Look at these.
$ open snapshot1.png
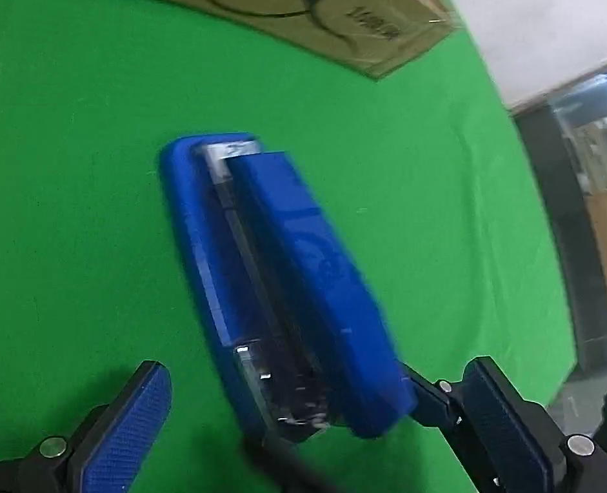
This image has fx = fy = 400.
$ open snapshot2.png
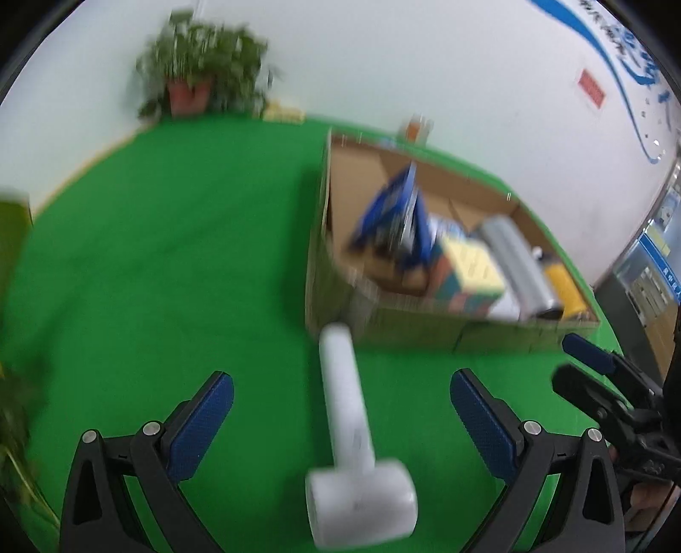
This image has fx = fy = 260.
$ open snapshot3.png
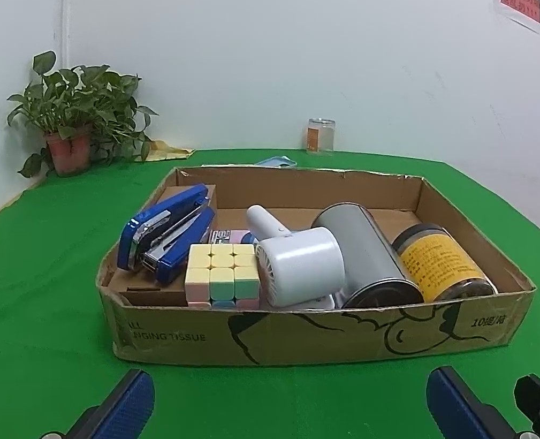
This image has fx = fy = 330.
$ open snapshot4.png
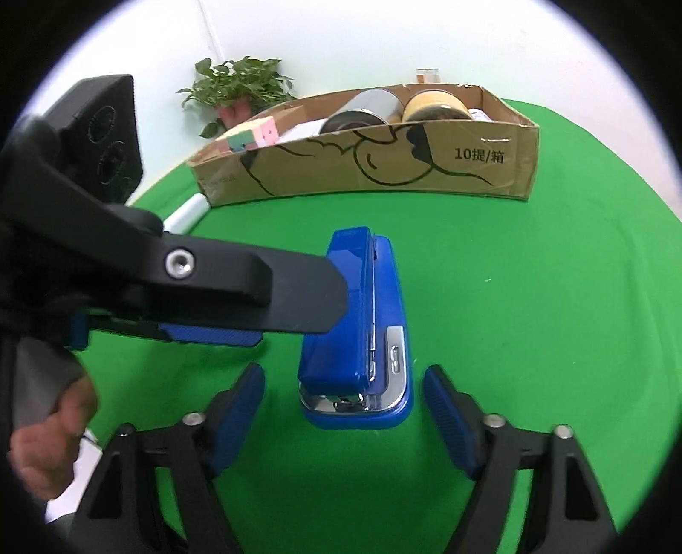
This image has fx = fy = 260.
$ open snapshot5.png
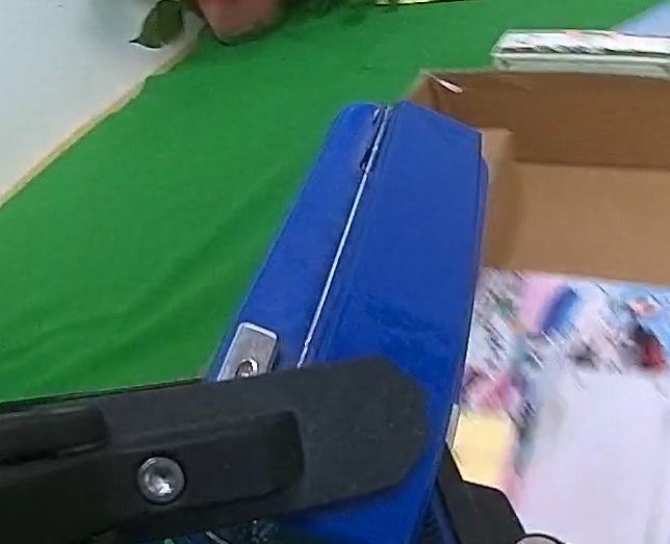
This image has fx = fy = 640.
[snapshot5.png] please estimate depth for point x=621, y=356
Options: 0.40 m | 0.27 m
0.27 m
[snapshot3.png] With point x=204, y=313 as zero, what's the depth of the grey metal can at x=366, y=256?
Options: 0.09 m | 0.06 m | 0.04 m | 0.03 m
0.06 m
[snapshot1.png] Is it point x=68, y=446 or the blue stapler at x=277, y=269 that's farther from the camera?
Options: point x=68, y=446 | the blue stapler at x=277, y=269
the blue stapler at x=277, y=269
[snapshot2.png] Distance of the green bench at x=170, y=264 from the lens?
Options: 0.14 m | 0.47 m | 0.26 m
0.26 m
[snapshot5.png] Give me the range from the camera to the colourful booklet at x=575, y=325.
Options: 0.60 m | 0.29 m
0.29 m
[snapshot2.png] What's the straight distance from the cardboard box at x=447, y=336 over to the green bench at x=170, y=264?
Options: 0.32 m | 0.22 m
0.32 m
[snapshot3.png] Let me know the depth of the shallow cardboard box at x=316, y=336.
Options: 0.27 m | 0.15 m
0.27 m
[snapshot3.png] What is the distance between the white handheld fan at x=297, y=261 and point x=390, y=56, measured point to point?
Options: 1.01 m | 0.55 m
1.01 m
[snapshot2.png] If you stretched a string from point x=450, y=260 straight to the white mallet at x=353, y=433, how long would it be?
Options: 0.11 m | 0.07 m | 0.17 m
0.17 m
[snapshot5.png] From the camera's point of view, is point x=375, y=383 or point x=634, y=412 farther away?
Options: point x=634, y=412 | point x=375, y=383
point x=634, y=412
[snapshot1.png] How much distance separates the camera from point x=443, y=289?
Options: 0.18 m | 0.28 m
0.28 m
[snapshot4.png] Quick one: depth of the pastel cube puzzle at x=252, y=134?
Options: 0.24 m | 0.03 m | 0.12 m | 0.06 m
0.24 m
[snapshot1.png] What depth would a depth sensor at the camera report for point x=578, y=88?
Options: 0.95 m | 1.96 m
1.96 m
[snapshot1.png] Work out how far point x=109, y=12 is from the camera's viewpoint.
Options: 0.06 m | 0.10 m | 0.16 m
0.16 m
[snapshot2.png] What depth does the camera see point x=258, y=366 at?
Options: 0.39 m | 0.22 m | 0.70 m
0.22 m
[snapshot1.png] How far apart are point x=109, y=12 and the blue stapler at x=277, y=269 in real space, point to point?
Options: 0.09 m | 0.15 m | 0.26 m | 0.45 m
0.15 m
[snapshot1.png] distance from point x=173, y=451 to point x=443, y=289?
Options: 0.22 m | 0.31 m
0.22 m
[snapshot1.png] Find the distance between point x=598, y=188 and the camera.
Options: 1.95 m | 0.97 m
1.95 m
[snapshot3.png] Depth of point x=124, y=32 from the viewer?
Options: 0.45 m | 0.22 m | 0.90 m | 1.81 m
0.90 m
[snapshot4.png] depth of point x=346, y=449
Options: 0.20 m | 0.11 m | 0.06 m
0.11 m
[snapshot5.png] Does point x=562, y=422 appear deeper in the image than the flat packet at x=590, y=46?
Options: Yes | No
No
